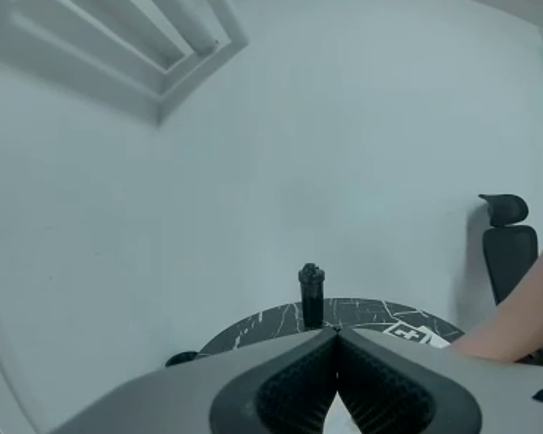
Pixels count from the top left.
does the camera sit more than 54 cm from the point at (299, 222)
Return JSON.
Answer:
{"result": true}
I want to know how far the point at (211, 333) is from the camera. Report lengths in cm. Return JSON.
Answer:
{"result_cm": 125.8}
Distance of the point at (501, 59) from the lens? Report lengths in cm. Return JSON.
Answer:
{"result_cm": 71.6}
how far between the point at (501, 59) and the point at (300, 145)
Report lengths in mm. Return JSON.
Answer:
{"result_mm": 1415}
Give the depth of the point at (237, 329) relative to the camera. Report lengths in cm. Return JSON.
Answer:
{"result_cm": 73.8}
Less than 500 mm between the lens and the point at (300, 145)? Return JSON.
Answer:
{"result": false}
